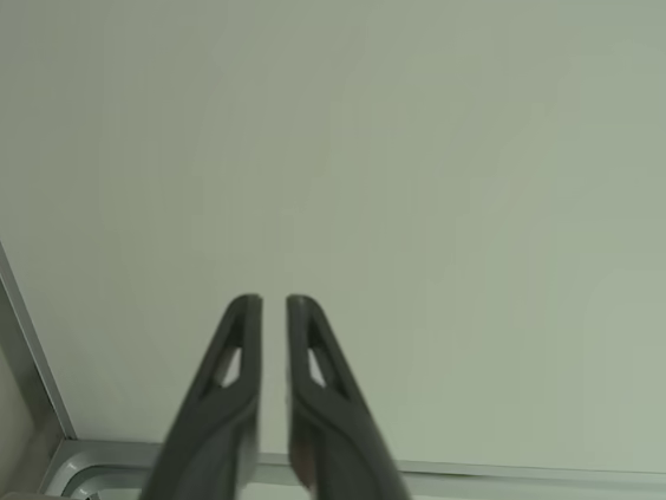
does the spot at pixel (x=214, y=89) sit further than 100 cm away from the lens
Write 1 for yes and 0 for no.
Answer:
0
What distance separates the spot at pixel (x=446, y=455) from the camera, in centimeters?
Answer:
88.2
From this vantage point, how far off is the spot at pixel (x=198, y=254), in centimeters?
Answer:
68.1
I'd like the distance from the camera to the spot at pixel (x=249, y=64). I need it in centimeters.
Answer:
55.7
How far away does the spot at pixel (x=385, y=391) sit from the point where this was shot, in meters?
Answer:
0.809
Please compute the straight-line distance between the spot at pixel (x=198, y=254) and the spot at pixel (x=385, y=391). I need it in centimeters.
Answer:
32.9
